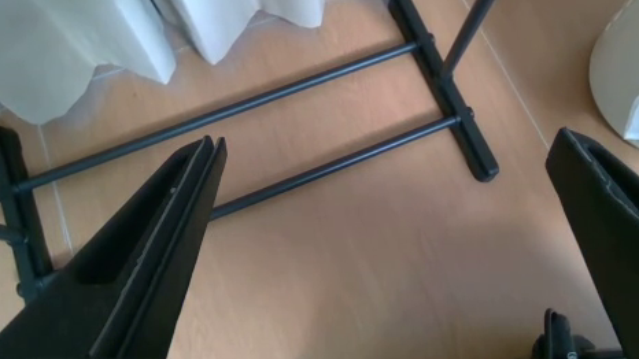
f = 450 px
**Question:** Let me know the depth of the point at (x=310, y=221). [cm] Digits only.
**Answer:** 76.4

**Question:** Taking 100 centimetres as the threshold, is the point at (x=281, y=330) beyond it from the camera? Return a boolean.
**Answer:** False

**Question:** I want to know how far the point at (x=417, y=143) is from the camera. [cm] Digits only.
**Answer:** 79.8

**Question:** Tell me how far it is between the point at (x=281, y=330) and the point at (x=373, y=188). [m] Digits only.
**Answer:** 0.278

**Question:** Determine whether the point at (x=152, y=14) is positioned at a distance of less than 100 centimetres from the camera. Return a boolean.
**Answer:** True

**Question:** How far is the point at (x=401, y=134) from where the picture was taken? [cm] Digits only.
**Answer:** 79.6

